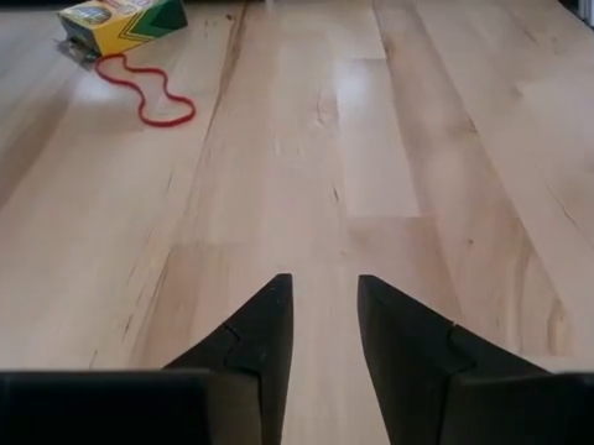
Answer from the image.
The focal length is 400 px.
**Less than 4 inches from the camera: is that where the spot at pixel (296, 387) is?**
no

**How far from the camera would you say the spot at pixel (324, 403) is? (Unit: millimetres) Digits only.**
157

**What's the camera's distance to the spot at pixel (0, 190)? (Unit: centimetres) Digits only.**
24.5

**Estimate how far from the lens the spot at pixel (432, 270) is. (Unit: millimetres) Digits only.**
198

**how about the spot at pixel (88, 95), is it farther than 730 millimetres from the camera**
no

